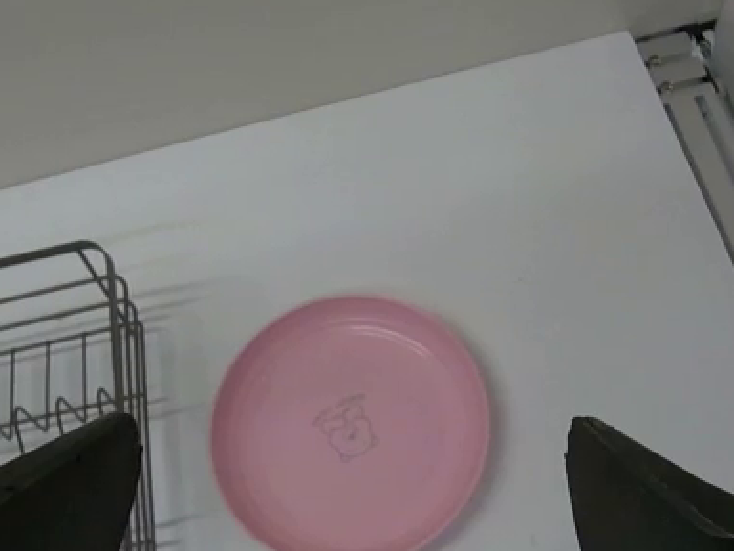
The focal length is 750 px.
Give me the range from the camera to pixel (557, 188). Reply in plain English.
=> I'd say 607 millimeters.
Give me the range from the camera to pixel (257, 190). Reply in plain English.
=> I'd say 651 millimeters.
Give me the range from the camera to pixel (232, 425). Reply in plain English.
=> I'd say 546 millimeters.
Give me the range from the camera to pixel (526, 232). Reply in plain English.
=> I'd say 592 millimeters.
Give me the range from the camera to pixel (44, 178). Reply in plain English.
=> I'd say 693 millimeters.
